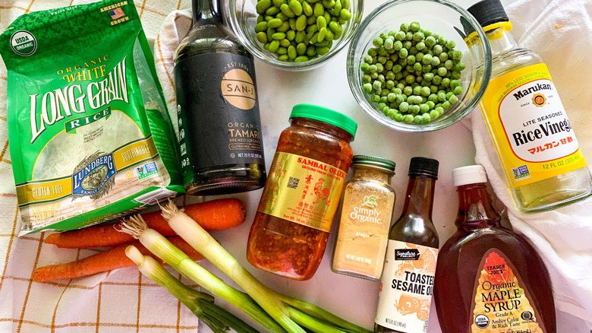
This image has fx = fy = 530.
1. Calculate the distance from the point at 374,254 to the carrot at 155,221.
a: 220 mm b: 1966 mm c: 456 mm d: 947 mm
a
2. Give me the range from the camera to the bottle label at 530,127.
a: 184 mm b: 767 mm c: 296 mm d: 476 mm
d
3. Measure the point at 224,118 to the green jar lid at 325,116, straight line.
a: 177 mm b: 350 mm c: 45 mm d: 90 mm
d
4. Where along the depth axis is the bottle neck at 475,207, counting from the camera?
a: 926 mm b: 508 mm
b
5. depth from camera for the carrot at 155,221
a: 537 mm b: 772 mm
a
